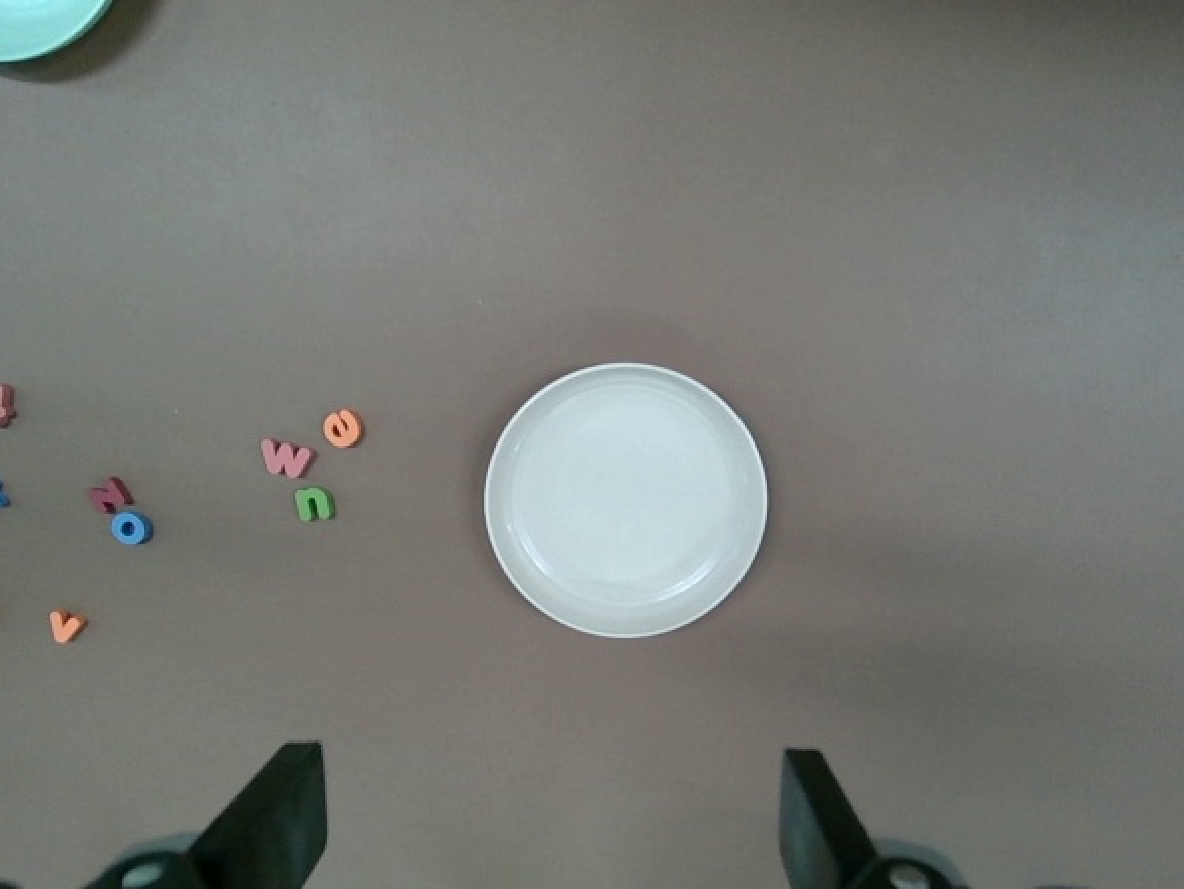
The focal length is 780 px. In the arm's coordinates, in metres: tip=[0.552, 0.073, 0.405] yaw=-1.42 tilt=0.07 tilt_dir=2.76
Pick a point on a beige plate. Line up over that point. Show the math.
Beige plate: at (625, 502)
Spot straight below the gripper: (610, 466)
Offset right in the image ≈ 0.010 m
Offset up in the image ≈ -0.027 m
Image right, in the arm's axes = (cos(yaw), sin(yaw)) = (cos(-1.42), sin(-1.42)) = (0.150, -0.989)
Image up, in the arm's axes = (-sin(yaw), cos(yaw)) = (0.989, 0.150)
Move = offset right × image right + offset up × image up = 0.010 × (0.150, -0.989) + (-0.027) × (0.989, 0.150) = (-0.025, -0.014) m
Target = tip + move = (0.552, 0.073) + (-0.025, -0.014) = (0.527, 0.059) m
Distance to move = √((-0.025)² + (-0.014)²) = 0.029 m
Lined up already (within 0.02 m)? 0.029 ≥ 0.02, so no
